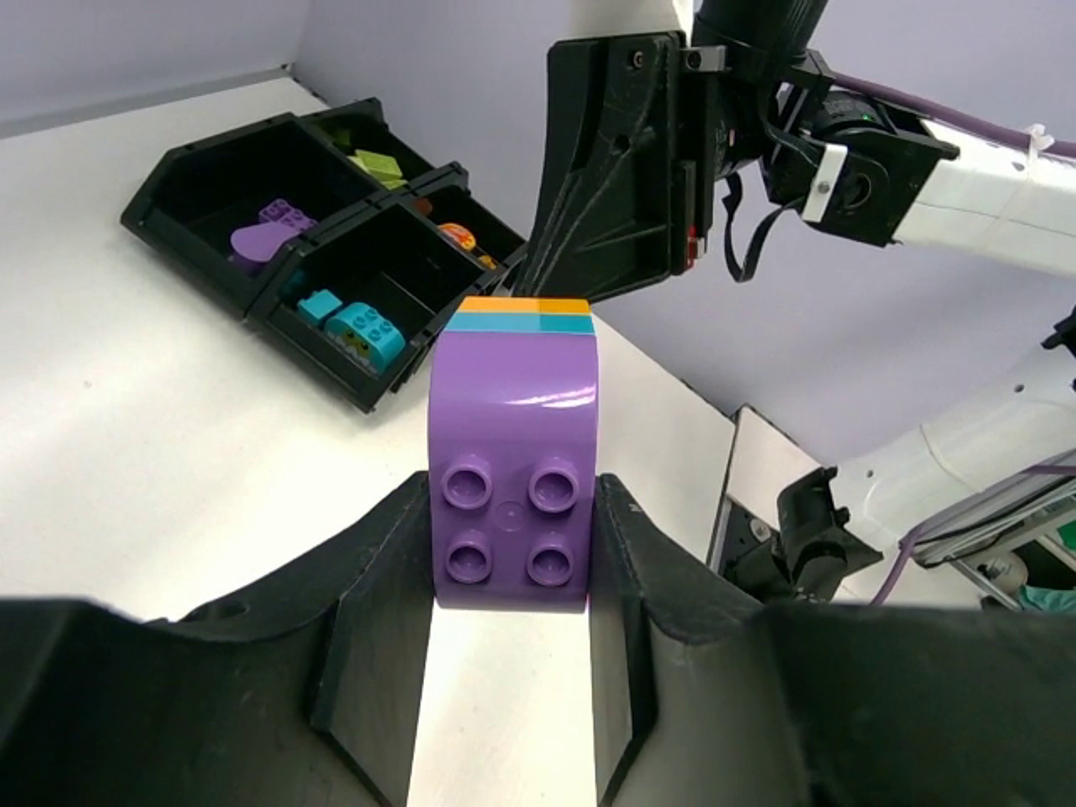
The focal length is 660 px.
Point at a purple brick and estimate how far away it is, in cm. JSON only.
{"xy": [513, 479], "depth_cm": 12.1}
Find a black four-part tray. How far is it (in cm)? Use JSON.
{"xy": [219, 168], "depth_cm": 54.0}
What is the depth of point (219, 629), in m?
0.06
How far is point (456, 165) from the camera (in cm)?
69.5
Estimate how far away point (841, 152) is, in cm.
31.9
